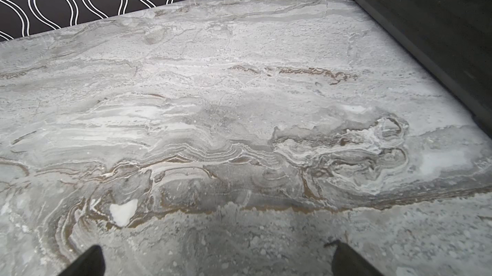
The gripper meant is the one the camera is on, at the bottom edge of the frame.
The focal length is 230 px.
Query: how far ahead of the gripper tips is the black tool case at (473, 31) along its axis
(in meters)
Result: 0.100 meters
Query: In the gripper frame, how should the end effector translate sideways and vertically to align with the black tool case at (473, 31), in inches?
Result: 6.5 inches right, 2.8 inches up
